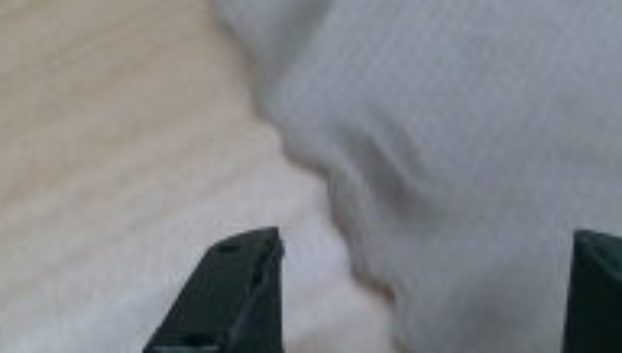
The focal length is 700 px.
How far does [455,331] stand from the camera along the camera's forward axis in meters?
0.11

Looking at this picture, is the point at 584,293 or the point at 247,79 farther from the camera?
the point at 247,79

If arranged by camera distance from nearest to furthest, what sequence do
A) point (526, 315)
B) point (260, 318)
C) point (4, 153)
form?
point (260, 318) → point (526, 315) → point (4, 153)

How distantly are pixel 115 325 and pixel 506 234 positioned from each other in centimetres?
7.0

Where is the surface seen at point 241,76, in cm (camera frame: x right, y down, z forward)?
(-1.4, -2.0, 14.3)

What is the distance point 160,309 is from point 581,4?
0.10 metres

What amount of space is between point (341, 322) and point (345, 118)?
41 mm

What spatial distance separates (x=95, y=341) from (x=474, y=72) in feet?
0.28

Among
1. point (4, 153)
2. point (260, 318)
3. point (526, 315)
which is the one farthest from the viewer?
point (4, 153)

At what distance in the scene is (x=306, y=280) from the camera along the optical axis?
120mm

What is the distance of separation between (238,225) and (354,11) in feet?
0.18

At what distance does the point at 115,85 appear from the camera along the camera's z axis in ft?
0.47

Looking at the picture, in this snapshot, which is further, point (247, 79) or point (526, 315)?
point (247, 79)

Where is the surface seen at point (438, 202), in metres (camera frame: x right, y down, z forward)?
(0.023, 0.005, 0.127)

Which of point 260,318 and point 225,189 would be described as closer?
point 260,318

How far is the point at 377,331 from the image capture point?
115 mm

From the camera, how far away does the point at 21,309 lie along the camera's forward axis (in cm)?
12.1

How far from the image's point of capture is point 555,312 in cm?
11.5

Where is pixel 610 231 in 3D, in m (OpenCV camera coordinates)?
(0.054, 0.010, 0.122)

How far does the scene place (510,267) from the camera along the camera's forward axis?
0.392 feet

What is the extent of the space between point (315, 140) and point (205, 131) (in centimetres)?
2.1

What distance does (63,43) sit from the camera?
0.491 feet

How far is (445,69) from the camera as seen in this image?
0.464ft
